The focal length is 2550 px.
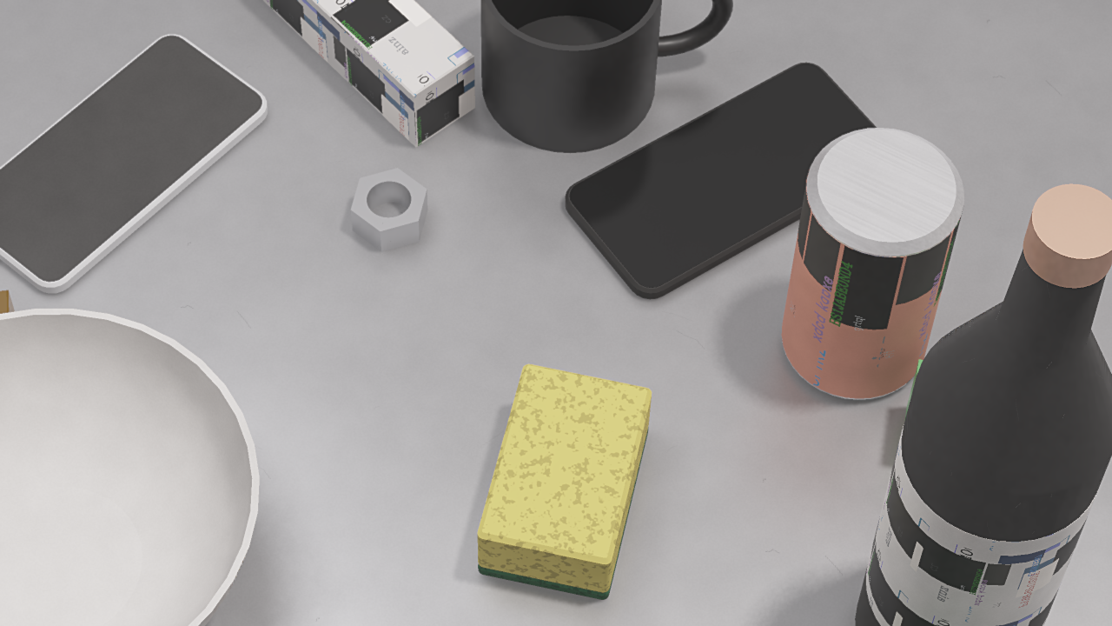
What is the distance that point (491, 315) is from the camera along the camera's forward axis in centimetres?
116.9

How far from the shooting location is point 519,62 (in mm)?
1174

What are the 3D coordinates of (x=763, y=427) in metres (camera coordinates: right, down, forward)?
(0.093, 0.051, 1.139)

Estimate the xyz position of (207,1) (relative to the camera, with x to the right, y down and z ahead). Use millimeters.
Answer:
(-174, -155, 1267)

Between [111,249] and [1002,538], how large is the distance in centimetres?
45.7

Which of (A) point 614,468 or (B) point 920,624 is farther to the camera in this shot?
(A) point 614,468

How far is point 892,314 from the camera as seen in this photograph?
42.72 inches

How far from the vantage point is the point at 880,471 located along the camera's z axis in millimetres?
1127

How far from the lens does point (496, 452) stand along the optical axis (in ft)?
3.704

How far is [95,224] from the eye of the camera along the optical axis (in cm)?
118.2

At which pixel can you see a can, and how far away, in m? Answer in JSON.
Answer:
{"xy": [870, 261], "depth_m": 1.052}

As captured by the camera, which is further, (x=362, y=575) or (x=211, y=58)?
(x=211, y=58)

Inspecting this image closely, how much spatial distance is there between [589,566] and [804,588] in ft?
0.321

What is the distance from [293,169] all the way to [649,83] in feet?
0.572

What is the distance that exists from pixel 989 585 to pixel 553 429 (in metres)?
0.215

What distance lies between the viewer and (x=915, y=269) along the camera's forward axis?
3.475 ft

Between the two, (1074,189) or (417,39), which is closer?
(1074,189)

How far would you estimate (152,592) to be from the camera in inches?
42.59

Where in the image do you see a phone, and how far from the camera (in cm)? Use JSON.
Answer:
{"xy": [713, 181], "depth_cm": 120.2}
